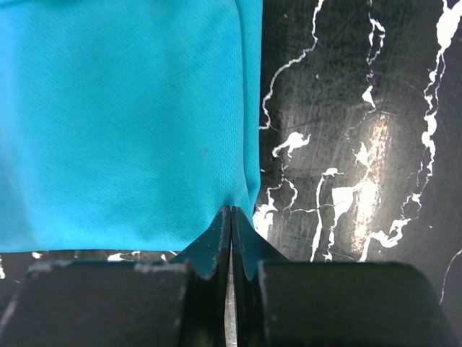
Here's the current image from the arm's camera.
| the teal cloth @ (128, 97) left-right relation to gripper | Left. |
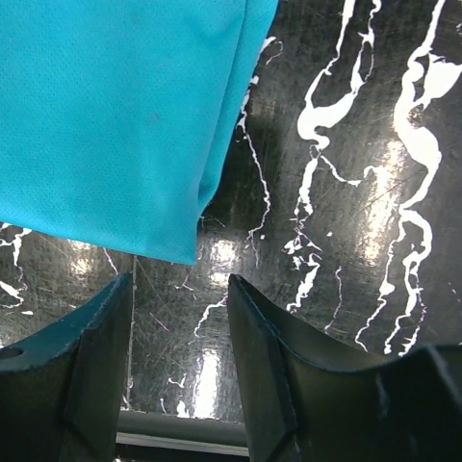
| the teal cloth @ (75, 119) left-right relation to gripper | Left. |
